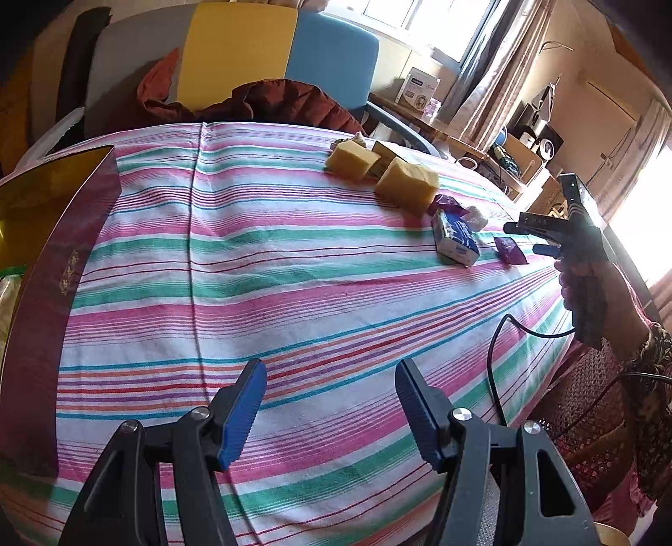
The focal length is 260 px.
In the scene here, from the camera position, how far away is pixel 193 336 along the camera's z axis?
5.42 inches

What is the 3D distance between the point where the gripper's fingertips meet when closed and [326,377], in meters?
0.024

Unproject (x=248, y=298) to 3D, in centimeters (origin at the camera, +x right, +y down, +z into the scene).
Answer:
(-5.5, 0.4, 16.6)

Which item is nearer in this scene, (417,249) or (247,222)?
(247,222)

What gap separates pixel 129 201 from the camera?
183 millimetres

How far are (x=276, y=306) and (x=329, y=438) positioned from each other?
0.294 feet

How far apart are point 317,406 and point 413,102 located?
140.9 cm

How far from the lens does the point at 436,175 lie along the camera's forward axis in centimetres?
29.0

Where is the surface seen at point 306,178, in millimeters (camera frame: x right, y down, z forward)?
(-28, -137, 286)

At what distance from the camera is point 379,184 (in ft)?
1.011

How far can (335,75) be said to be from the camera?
73.5 centimetres

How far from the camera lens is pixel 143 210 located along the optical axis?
182 millimetres

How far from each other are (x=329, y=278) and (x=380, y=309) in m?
0.046

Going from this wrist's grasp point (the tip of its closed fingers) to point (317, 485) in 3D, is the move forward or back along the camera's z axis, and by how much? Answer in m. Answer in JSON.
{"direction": "back", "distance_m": 0.021}

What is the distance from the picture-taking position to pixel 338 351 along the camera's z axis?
0.160 meters

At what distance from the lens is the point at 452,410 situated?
0.240 ft

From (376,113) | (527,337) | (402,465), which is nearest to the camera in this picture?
(402,465)

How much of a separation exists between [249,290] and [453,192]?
455 millimetres

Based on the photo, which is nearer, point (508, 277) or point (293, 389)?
point (293, 389)

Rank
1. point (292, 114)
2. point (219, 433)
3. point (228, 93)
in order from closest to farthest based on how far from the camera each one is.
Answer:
point (219, 433) < point (292, 114) < point (228, 93)

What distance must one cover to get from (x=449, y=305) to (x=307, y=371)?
152mm

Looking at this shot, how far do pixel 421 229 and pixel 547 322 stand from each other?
9.85 inches

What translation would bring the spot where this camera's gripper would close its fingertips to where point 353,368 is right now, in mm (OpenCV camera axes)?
(15, 12, 26)

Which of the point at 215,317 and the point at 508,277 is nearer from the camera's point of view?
the point at 215,317

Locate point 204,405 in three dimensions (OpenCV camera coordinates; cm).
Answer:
(-6.7, 6.0, 11.7)

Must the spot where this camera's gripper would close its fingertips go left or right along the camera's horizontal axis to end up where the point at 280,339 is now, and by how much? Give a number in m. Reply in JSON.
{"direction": "left", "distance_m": 0.030}

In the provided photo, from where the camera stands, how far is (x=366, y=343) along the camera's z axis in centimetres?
17.1
